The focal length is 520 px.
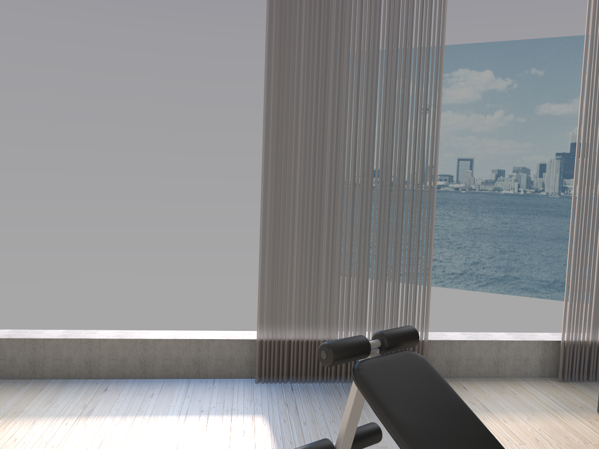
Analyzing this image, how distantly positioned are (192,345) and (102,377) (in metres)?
0.59

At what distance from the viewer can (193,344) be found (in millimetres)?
3295

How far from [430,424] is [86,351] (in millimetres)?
2386

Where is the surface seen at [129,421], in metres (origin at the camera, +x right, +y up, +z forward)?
(-0.89, -1.03, 2.71)

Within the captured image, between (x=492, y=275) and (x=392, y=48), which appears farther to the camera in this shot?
(x=492, y=275)

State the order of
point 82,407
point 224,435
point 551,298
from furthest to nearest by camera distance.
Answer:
point 551,298, point 82,407, point 224,435

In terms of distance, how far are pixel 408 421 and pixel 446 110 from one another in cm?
3188

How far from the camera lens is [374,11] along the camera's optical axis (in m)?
3.15

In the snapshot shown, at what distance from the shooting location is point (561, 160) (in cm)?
2901

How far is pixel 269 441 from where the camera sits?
100 inches

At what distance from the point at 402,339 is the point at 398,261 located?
4.74 feet

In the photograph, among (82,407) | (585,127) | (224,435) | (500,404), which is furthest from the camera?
(585,127)

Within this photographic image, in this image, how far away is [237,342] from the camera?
3324 millimetres

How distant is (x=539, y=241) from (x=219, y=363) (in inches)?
1181

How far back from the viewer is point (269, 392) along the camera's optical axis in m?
3.15

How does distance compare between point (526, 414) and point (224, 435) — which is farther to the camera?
point (526, 414)

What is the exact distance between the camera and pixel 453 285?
104ft

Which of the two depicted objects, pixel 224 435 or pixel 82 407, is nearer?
pixel 224 435

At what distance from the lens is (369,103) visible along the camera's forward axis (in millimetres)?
3197

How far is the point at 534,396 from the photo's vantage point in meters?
3.24

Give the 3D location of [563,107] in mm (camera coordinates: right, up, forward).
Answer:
(14638, 6515, 28814)

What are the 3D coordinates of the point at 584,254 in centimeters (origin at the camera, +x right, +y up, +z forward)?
(191, -20, 348)

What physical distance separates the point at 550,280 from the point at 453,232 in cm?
598
